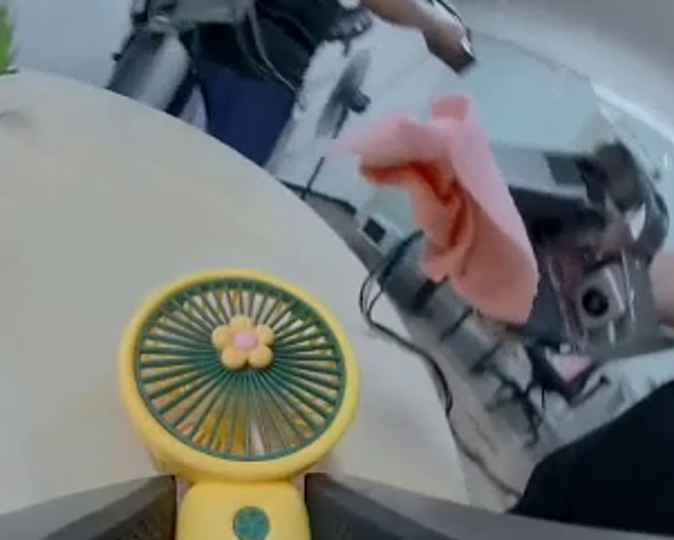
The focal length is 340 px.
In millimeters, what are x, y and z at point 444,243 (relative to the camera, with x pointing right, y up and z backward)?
(56, 14, -182)

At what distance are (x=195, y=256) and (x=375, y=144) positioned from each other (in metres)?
0.148

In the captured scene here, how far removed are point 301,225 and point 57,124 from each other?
314 mm

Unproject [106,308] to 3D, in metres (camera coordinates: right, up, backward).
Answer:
(-0.120, -0.018, -0.149)

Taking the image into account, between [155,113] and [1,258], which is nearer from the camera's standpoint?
[1,258]

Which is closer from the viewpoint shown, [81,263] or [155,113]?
[81,263]

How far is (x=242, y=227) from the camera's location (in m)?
0.316

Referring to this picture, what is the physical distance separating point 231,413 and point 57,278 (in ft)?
0.437

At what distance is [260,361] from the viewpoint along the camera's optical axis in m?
0.102

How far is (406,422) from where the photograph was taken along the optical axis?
225 millimetres

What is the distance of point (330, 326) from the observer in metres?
0.117

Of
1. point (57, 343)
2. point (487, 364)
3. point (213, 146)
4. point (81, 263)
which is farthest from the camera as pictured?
point (487, 364)

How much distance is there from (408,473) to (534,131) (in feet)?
14.155

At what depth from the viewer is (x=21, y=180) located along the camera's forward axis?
0.602 ft

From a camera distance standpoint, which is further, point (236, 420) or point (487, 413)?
point (487, 413)

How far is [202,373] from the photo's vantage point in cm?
9.7

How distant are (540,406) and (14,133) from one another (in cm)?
334.9

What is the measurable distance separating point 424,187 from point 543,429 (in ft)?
10.446

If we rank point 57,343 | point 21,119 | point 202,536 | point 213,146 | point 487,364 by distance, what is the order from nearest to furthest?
point 202,536 < point 57,343 < point 21,119 < point 213,146 < point 487,364

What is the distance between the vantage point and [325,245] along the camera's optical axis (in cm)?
39.8

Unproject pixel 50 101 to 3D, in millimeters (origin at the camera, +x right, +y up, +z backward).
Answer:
(-366, 248, -335)

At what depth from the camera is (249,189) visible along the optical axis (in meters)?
0.416

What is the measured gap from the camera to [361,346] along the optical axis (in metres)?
0.268
